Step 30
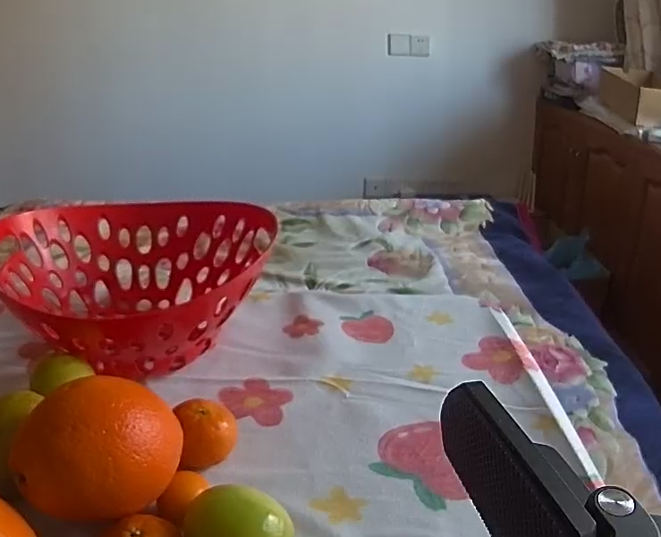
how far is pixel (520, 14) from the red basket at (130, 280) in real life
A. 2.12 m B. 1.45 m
A

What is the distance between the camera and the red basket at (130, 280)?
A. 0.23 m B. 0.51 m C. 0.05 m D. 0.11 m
B

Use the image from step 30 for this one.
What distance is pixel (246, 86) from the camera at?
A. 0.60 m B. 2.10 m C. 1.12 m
B

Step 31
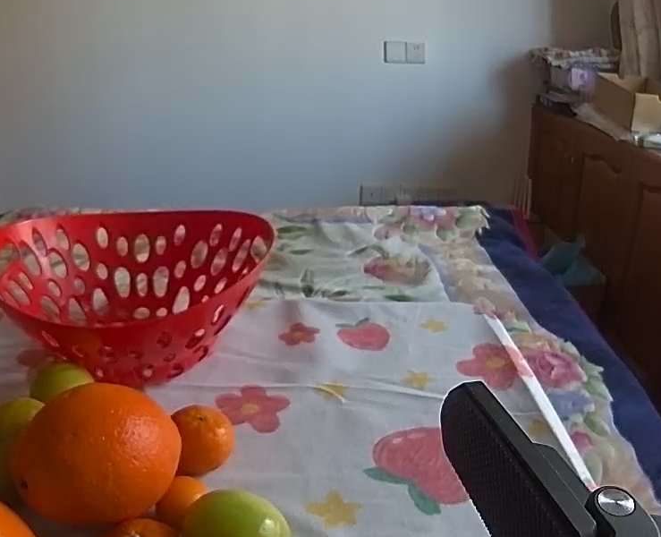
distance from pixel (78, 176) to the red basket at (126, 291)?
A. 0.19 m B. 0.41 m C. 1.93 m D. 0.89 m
C

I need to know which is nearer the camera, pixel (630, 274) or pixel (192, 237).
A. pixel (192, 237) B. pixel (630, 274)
A

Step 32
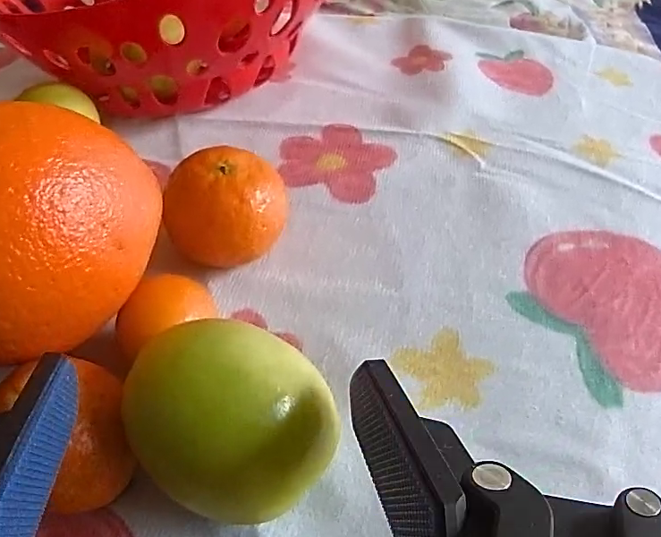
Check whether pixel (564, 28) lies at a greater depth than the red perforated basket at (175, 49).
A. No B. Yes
B

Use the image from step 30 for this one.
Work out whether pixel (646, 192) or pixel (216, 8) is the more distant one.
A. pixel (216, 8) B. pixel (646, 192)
A

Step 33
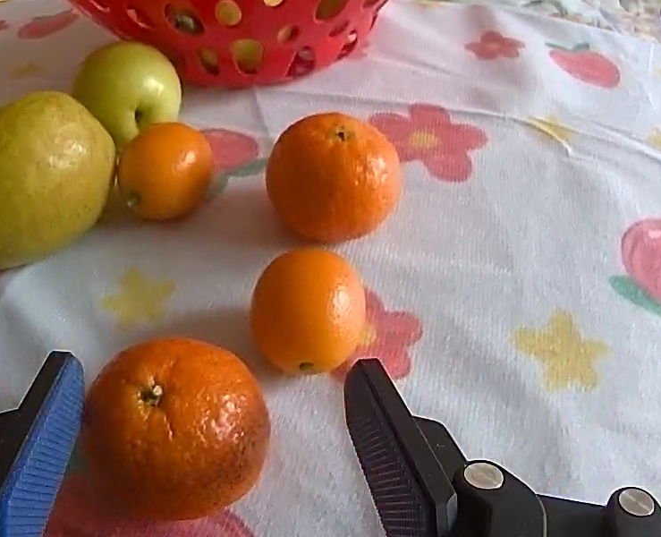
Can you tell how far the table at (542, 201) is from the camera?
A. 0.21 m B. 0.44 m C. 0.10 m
A

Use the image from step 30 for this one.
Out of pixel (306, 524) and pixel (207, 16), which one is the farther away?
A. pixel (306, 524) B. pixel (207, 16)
B

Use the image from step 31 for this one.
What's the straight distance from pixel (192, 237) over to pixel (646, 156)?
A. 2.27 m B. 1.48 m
B

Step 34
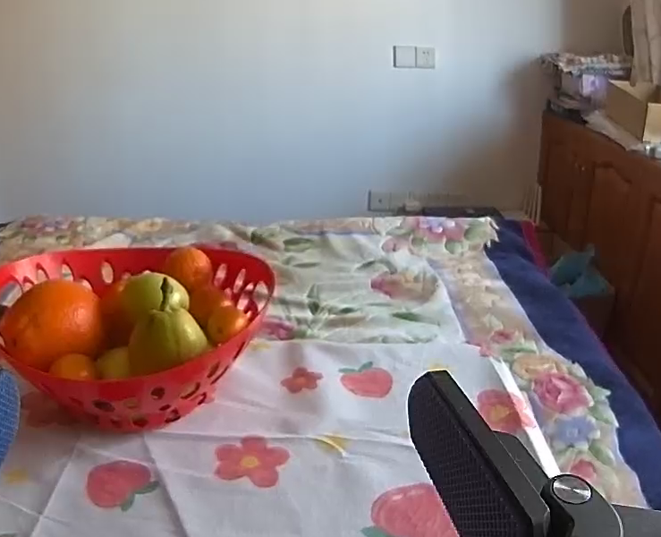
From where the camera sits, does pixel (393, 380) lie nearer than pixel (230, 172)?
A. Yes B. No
A

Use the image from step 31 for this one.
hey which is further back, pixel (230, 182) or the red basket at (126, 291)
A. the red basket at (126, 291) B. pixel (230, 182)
B

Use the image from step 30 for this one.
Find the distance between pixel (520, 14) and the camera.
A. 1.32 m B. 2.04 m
B

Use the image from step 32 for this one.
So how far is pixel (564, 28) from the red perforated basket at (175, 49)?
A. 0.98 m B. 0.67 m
A

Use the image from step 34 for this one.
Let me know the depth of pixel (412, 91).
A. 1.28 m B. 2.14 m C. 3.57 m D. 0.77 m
B

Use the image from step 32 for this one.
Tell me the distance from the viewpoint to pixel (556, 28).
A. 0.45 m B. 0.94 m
B

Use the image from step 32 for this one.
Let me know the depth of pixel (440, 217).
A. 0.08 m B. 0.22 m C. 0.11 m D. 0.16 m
B

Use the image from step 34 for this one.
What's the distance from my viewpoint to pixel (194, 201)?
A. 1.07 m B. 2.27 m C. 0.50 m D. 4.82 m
B

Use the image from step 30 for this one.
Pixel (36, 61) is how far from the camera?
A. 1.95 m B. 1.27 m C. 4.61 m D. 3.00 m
A

